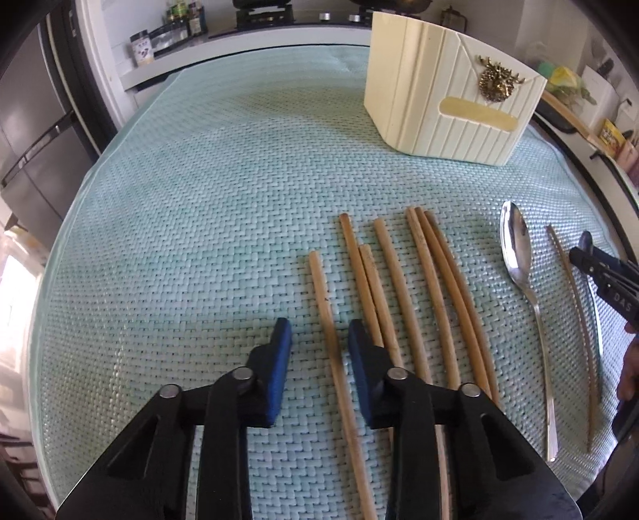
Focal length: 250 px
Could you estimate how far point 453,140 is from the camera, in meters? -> 0.175 m.
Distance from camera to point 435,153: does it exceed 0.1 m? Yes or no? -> Yes.
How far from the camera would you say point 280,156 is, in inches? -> 7.6 in.
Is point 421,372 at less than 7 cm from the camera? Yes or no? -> No.
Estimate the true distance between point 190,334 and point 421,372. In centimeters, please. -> 12.6 cm.
